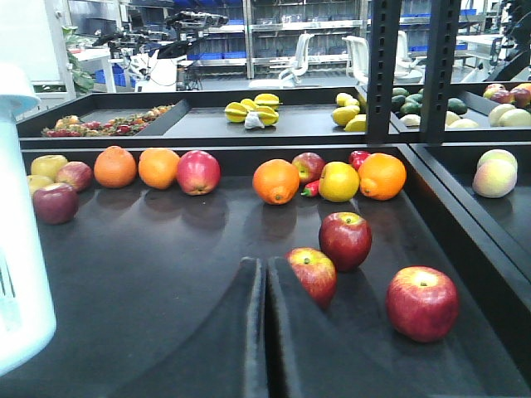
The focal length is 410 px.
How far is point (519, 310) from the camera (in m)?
0.44
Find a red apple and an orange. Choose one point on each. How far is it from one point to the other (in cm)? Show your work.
Red apple: pixel (423, 298), depth ~ 44.8 cm
Orange: pixel (275, 178), depth ~ 81.0 cm
Difference in the image plane ~ 20.2 cm
Depth difference = 81.0 - 44.8 = 36.2 cm
Distance = sqrt(difference in the image plane**2 + depth difference**2) = sqrt(20.2**2 + 36.2**2) = 41.5 cm
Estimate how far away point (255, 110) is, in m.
1.47
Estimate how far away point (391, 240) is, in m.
0.70
